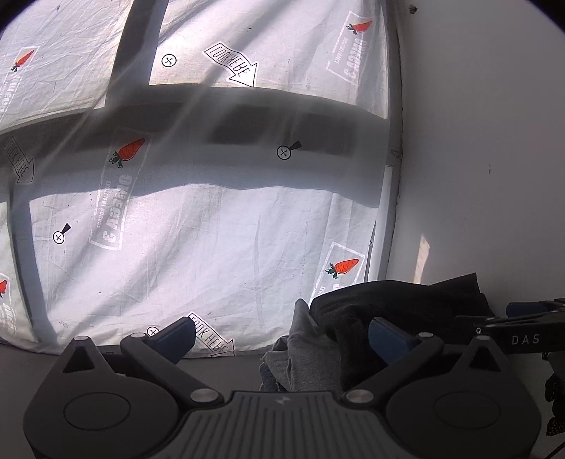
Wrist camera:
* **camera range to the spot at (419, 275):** 50.5 cm
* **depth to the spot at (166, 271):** 47.5 cm
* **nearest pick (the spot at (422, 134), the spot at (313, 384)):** The spot at (313, 384)
